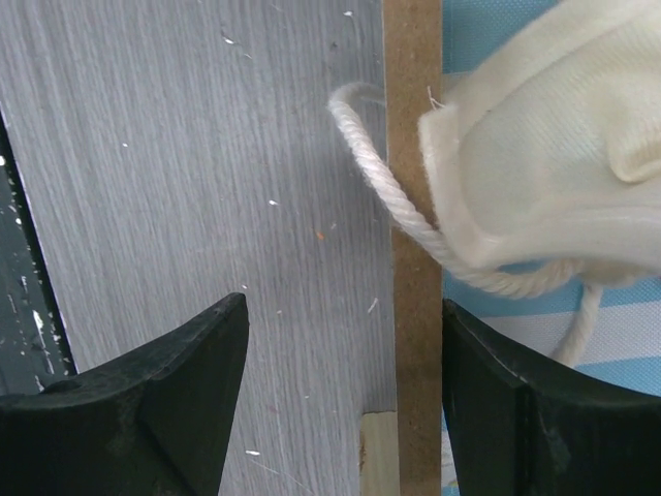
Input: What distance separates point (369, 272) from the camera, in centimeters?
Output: approx. 23.9 cm
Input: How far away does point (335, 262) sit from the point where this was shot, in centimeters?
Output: approx. 23.8 cm
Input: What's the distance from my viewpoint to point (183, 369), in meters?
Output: approx. 0.092 m
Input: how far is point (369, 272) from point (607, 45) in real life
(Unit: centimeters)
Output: approx. 15.3 cm
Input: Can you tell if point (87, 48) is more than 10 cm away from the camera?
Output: yes
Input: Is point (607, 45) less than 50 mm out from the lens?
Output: no
